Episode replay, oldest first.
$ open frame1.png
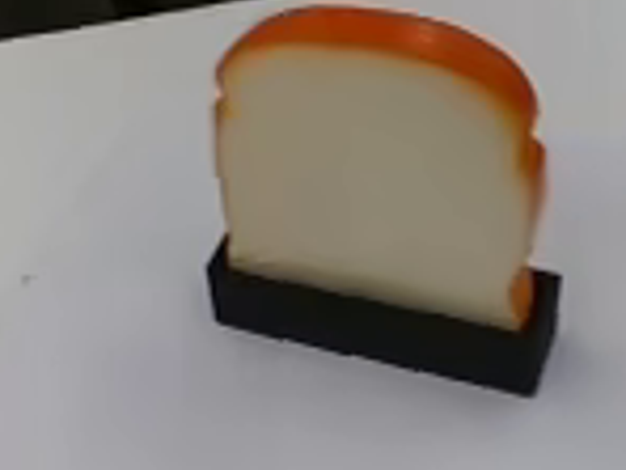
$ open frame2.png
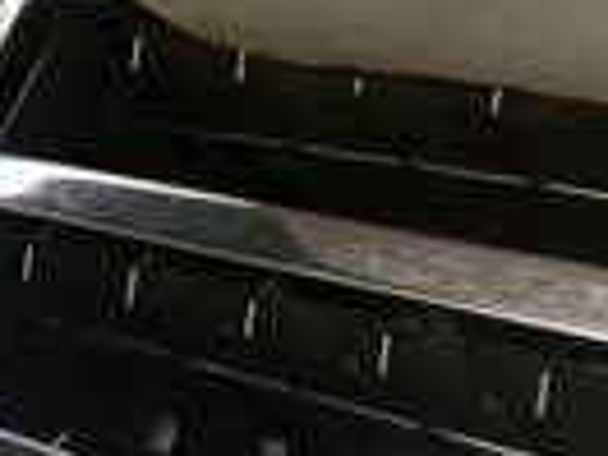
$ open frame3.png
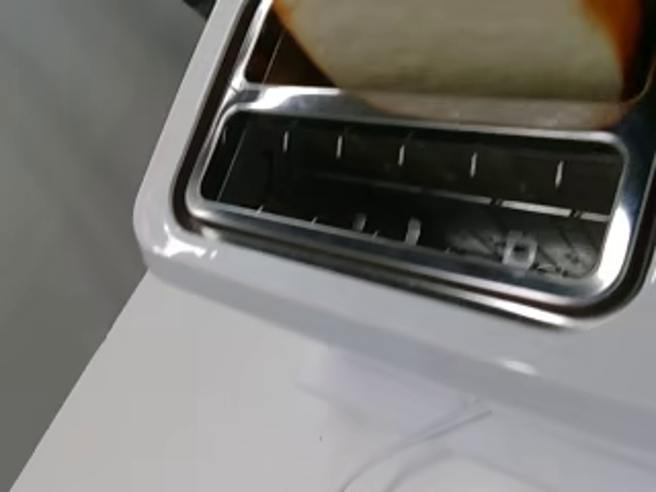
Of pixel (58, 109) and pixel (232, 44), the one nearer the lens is pixel (232, 44).
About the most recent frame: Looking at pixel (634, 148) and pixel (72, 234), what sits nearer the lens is pixel (634, 148).
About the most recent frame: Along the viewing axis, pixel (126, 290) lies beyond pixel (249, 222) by 32 inches.
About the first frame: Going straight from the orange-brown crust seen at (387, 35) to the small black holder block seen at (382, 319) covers 4 inches.
